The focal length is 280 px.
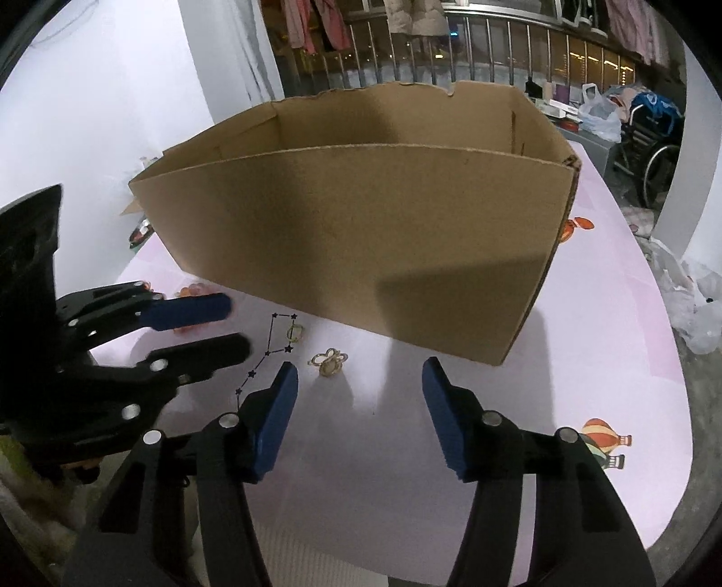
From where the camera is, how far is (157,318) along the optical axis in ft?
0.41

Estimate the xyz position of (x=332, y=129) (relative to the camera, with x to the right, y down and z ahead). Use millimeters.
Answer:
(-31, -198, 278)

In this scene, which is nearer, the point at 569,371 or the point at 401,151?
the point at 401,151

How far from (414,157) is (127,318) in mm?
165

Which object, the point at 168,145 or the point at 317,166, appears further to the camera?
the point at 168,145

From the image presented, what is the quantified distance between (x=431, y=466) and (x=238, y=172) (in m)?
0.15

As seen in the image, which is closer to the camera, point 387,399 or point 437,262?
point 437,262

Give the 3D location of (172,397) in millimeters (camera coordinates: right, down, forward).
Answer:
(-79, 41, 92)

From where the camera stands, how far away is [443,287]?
10.5cm

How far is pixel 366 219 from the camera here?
0.09m

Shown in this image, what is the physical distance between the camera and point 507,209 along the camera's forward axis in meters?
0.07

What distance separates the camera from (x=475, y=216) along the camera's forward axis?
7.4 centimetres

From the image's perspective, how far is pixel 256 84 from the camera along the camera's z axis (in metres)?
0.99

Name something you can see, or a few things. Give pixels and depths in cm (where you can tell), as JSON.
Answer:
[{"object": "table", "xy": [608, 342]}, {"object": "box", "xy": [361, 244], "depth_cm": 10.5}, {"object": "wheelchair", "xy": [642, 130]}, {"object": "necklace", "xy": [330, 364]}]

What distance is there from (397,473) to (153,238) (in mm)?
438

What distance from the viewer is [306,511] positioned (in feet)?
0.34

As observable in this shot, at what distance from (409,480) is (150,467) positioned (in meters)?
0.11

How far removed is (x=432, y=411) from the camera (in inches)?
3.82
